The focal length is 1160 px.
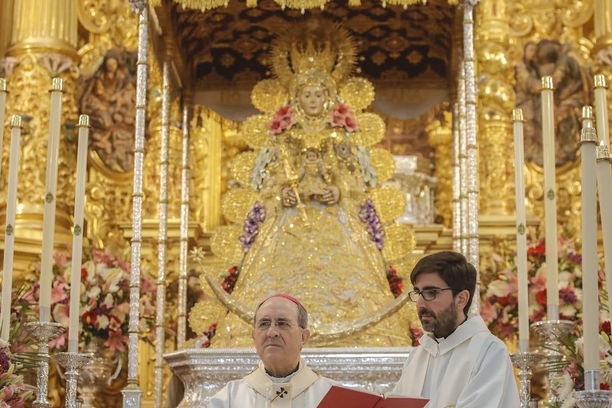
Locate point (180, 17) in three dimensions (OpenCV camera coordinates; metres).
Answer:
(-0.84, -1.24, 7.72)

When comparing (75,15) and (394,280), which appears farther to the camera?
(75,15)

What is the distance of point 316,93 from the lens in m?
7.58

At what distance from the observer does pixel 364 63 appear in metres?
8.28

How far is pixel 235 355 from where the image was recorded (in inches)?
248

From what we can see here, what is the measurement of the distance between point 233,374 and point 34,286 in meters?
1.47

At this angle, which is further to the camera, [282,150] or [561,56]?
[561,56]

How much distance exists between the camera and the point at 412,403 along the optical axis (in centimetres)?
339

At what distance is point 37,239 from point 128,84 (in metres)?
1.58

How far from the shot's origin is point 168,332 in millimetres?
7942

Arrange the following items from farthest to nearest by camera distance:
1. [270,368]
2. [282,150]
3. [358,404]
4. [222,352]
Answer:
[282,150]
[222,352]
[270,368]
[358,404]

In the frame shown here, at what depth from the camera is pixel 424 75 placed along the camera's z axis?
8.30 metres

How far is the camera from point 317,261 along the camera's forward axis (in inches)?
282

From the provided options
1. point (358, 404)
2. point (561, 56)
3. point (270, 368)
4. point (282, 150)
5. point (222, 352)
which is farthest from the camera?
point (561, 56)

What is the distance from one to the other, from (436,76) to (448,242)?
1206 mm

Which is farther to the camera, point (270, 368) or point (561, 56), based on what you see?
point (561, 56)

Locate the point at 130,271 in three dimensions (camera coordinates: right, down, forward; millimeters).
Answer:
(-1063, 408, 6992)

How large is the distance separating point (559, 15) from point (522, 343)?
4.88 m

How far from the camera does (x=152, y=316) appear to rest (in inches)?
290

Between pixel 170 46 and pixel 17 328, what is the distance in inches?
120

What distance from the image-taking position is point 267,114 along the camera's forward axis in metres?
7.89

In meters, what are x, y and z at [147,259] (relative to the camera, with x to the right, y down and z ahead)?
(-1.15, 0.40, 8.34)

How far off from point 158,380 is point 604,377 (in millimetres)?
2979
